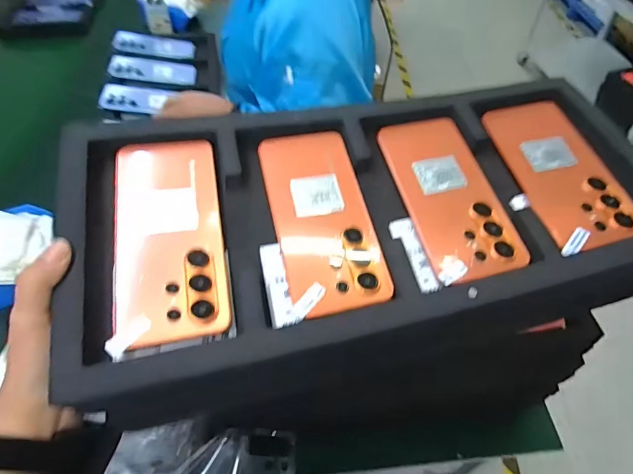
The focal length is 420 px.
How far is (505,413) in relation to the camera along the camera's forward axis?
649 mm

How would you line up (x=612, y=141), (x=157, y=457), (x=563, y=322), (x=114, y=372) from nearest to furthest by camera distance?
(x=114, y=372), (x=612, y=141), (x=157, y=457), (x=563, y=322)

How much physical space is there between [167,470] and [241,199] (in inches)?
12.77

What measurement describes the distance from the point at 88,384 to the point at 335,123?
0.281m

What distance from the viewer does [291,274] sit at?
1.054 ft

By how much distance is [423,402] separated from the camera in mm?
642

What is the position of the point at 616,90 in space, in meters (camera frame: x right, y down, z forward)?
(1.308, -0.642, 1.786)

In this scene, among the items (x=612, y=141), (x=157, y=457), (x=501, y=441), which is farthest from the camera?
(x=501, y=441)

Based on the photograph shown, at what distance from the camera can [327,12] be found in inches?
23.98

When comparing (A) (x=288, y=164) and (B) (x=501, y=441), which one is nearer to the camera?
(A) (x=288, y=164)

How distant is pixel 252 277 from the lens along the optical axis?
329 millimetres

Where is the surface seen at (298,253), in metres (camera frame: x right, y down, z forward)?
(-0.013, 0.013, 0.329)

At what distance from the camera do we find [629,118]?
5.670 feet

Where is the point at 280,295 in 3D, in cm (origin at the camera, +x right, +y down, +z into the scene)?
(-2.7, 4.5, 32.2)

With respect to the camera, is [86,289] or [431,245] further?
[431,245]

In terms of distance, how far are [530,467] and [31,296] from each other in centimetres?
129.5

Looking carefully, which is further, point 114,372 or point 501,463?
point 501,463

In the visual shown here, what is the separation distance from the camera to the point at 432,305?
0.299m

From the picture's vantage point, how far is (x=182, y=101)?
0.819 metres

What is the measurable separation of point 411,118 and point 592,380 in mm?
1077

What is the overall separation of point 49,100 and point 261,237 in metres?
0.930

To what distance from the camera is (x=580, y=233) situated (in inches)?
12.85

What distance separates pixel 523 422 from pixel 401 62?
7.477 feet
